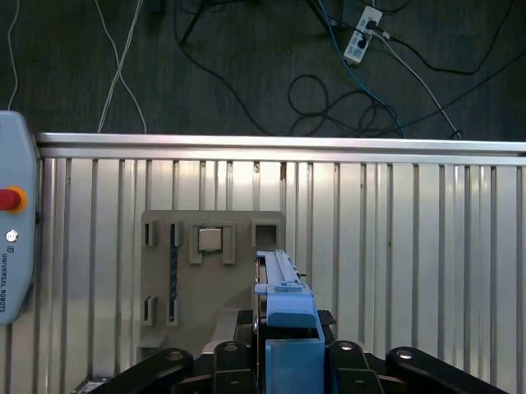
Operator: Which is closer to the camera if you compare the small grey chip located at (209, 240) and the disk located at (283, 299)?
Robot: the disk
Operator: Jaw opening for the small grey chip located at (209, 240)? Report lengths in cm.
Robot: around 3.2 cm
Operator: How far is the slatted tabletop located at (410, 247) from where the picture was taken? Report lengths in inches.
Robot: around 19.2 in
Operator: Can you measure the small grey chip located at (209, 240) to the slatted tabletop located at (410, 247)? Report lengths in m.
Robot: around 0.300 m
